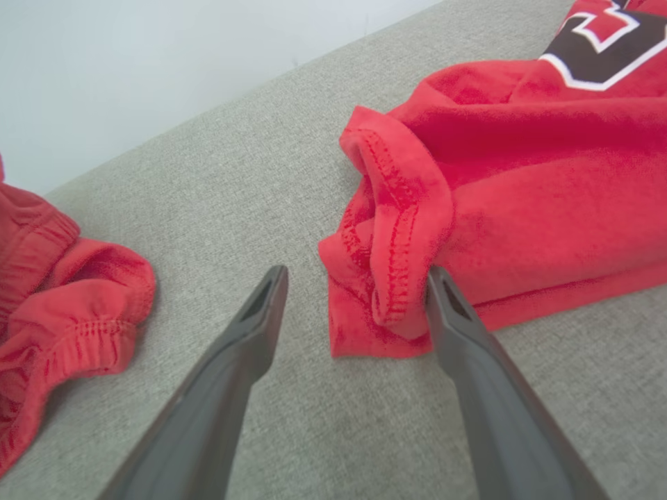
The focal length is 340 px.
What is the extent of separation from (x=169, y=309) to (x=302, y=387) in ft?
0.23

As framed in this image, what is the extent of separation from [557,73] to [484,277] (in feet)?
0.28

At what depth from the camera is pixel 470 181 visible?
0.365ft

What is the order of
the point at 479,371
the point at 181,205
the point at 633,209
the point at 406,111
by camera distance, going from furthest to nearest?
the point at 181,205 → the point at 406,111 → the point at 633,209 → the point at 479,371

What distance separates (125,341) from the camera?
127 millimetres

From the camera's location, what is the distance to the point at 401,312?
0.311 ft

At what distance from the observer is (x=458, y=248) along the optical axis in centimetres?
9.9

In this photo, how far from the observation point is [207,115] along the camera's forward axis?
0.25 meters

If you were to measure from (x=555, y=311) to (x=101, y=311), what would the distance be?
16.0 cm

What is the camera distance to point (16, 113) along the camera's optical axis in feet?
1.11

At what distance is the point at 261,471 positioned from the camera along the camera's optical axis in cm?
10.5

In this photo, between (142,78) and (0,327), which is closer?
(0,327)

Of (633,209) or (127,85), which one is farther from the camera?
(127,85)

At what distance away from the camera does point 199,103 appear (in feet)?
1.33

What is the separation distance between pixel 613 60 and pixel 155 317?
204 mm

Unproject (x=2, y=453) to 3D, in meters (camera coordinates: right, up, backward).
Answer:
(-0.124, -0.076, -0.126)

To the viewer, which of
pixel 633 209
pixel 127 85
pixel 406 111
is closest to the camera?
pixel 633 209

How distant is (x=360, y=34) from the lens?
1.390ft

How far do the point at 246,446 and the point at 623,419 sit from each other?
11.2cm

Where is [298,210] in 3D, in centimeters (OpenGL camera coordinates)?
(-1.6, 1.9, -15.8)

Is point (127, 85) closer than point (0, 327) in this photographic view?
No

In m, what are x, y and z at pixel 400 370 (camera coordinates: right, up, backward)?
(0.022, -0.039, -0.109)

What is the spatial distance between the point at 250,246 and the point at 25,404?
0.334ft
